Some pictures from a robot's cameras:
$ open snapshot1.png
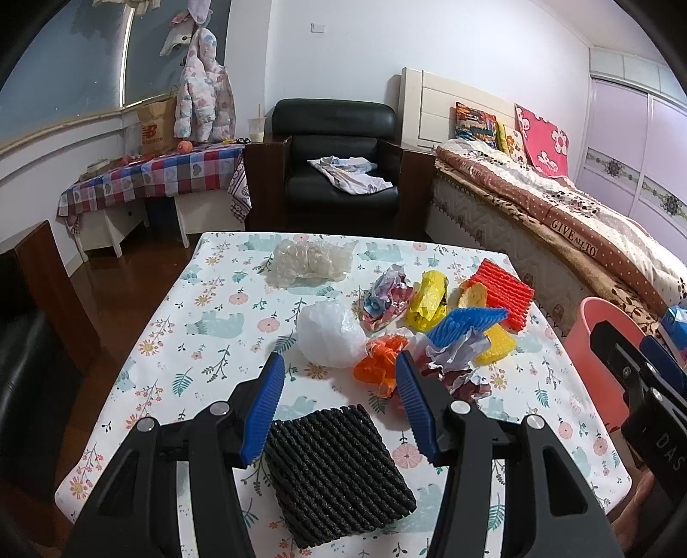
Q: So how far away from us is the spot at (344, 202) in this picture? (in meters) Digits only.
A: 1.16
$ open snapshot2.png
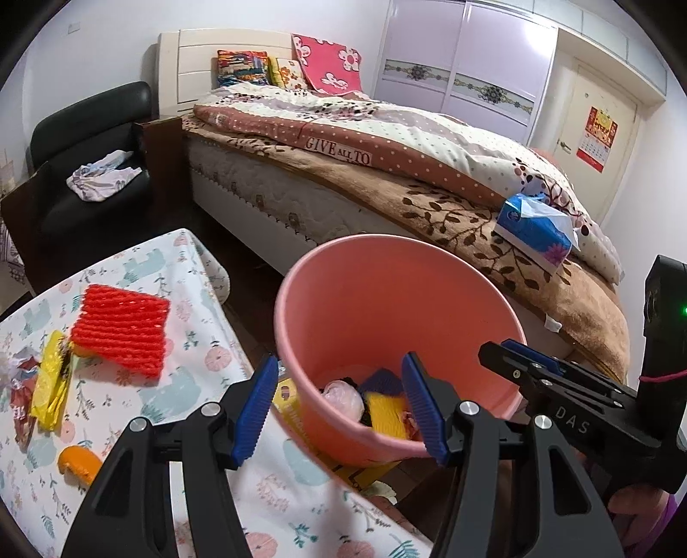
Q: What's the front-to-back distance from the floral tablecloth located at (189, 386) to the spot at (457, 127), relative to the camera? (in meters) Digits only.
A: 0.36
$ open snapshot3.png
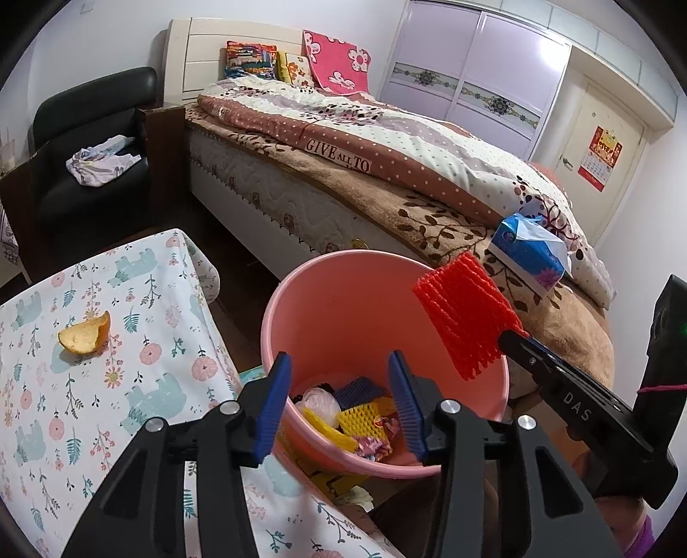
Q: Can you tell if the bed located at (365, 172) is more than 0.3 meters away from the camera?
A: Yes.
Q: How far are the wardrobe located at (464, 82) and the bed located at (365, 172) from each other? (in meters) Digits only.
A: 2.47
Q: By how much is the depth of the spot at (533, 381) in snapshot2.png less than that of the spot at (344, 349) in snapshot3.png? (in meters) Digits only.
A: 0.25
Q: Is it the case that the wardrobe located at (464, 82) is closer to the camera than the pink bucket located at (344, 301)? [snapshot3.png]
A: No.
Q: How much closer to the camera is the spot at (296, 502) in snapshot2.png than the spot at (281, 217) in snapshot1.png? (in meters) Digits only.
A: 1.09
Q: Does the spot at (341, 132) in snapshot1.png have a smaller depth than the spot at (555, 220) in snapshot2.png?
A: No.
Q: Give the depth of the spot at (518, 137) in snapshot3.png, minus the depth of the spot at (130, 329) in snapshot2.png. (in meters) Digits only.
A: 1.54
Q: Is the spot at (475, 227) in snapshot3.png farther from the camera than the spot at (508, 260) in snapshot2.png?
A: Yes.
